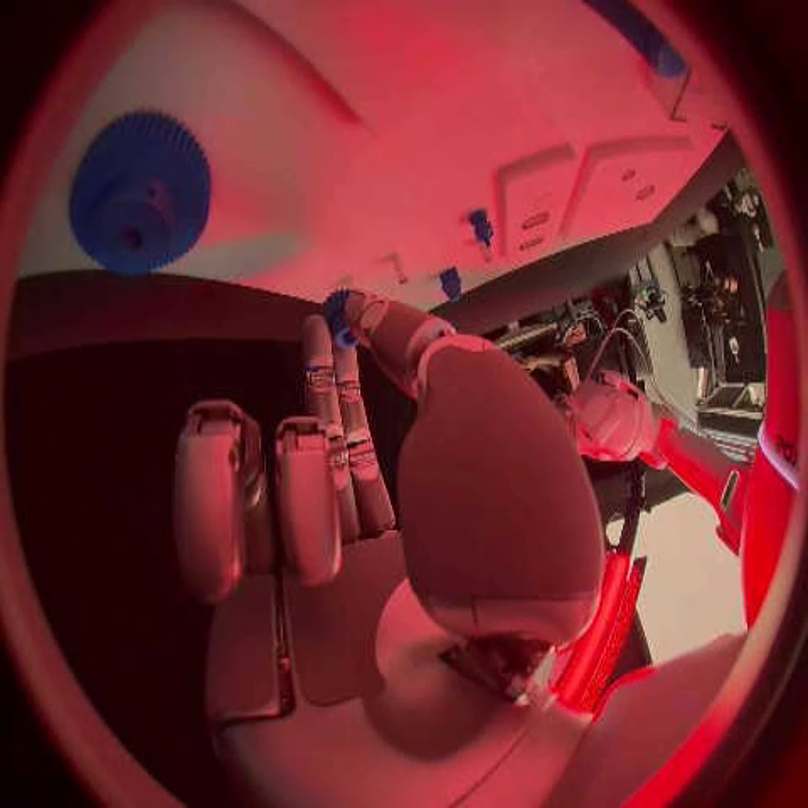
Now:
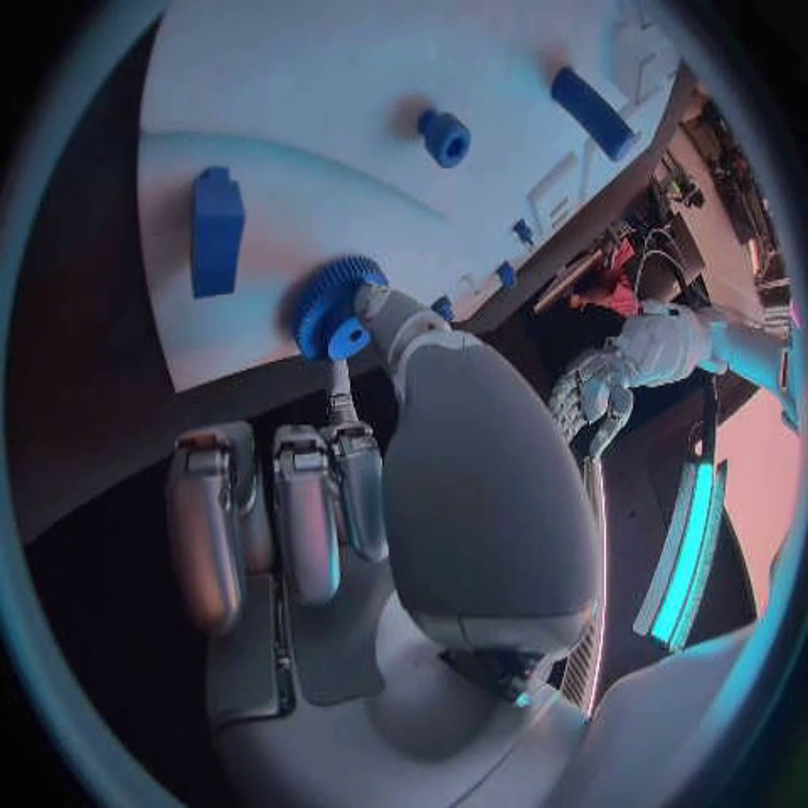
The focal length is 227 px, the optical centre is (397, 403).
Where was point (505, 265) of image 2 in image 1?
[452, 271]
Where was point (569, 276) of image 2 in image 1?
[521, 336]
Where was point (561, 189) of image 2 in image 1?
[544, 192]
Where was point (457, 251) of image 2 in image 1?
[377, 200]
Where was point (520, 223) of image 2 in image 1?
[481, 213]
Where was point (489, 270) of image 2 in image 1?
[429, 265]
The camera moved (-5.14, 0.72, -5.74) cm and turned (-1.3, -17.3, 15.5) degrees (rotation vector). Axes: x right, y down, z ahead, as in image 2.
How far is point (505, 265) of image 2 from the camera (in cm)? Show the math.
Same point in image 1: (452, 271)
Lens distortion: too large to triangulate
Depth: about 24.2 cm
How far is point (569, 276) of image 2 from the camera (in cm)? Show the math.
Same point in image 1: (521, 336)
Lens distortion: too large to triangulate
Depth: about 112.3 cm
